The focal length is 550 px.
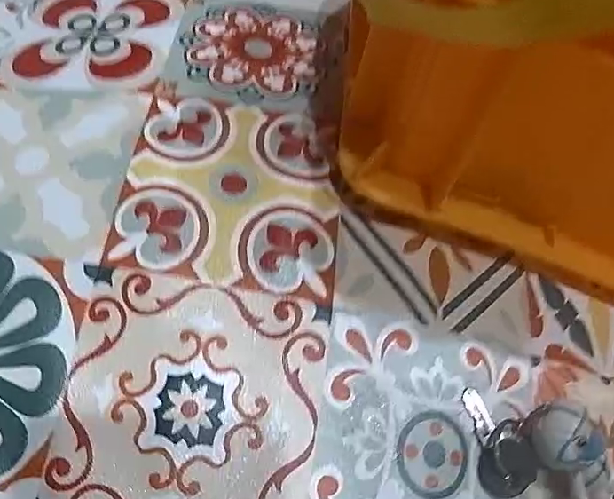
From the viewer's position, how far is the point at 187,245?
8.48 inches

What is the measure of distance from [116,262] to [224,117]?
0.093 meters

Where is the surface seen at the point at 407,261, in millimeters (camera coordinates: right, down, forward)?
(43, 4, 232)

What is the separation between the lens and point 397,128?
216 millimetres

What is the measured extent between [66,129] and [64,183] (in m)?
0.034

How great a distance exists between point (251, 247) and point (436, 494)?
0.391 ft

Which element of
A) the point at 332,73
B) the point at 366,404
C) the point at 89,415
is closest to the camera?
the point at 89,415

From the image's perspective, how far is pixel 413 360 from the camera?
0.209 metres

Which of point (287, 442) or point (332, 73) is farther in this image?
point (332, 73)

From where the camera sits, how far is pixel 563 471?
0.185 meters

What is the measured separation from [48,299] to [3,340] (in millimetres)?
24

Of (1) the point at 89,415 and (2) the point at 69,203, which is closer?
(1) the point at 89,415

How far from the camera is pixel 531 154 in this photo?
203 millimetres

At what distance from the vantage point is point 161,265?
0.682 feet

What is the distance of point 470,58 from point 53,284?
0.572 feet

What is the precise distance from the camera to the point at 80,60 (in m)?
0.267

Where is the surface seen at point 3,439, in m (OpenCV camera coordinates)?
(-0.106, 0.064, 0.161)

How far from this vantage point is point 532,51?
15.7 centimetres

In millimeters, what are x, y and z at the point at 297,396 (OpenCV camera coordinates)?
(-3, 52, 192)

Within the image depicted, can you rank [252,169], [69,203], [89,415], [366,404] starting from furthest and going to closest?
[252,169] > [69,203] > [366,404] > [89,415]

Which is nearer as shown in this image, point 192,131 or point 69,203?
point 69,203

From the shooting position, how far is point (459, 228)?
0.230 m

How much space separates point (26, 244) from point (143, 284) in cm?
5.4
